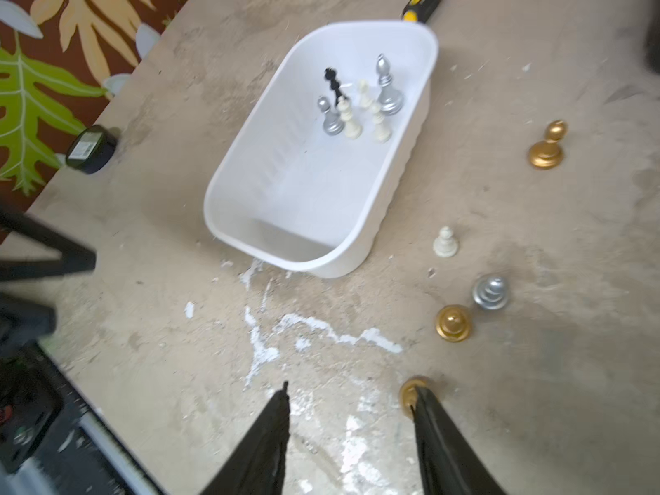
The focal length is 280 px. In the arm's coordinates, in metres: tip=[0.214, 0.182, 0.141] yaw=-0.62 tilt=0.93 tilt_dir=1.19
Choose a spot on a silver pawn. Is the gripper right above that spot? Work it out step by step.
Silver pawn: at (489, 293)
Spot straight below the gripper: (402, 395)
Offset right in the image ≈ 0.070 m
Offset up in the image ≈ 0.064 m
Image right, in the arm's axes = (cos(yaw), sin(yaw)) = (cos(-0.62), sin(-0.62)) = (0.814, -0.581)
Image up, in the arm's axes = (-sin(yaw), cos(yaw)) = (0.581, 0.814)
Move = offset right · image right + offset up · image up = 0.070 · (0.814, -0.581) + 0.064 · (0.581, 0.814) = (0.094, 0.011) m
Goal = tip + move = (0.214, 0.182) + (0.094, 0.011) = (0.308, 0.193) m
Length of the move = √(0.094² + 0.011²) = 0.095 m
Lined up (within 0.02 m)? 0.095 ≥ 0.02, so no
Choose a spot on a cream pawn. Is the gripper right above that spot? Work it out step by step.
Cream pawn: at (444, 242)
Spot straight below the gripper: (402, 395)
Offset right in the image ≈ 0.043 m
Offset up in the image ≈ 0.105 m
Image right, in the arm's axes = (cos(yaw), sin(yaw)) = (cos(-0.62), sin(-0.62)) = (0.814, -0.581)
Image up, in the arm's axes = (-sin(yaw), cos(yaw)) = (0.581, 0.814)
Move = offset right · image right + offset up · image up = 0.043 · (0.814, -0.581) + 0.105 · (0.581, 0.814) = (0.096, 0.060) m
Goal = tip + move = (0.214, 0.182) + (0.096, 0.060) = (0.310, 0.242) m
Length of the move = √(0.096² + 0.060²) = 0.113 m
Lined up (within 0.02 m)? 0.113 ≥ 0.02, so no
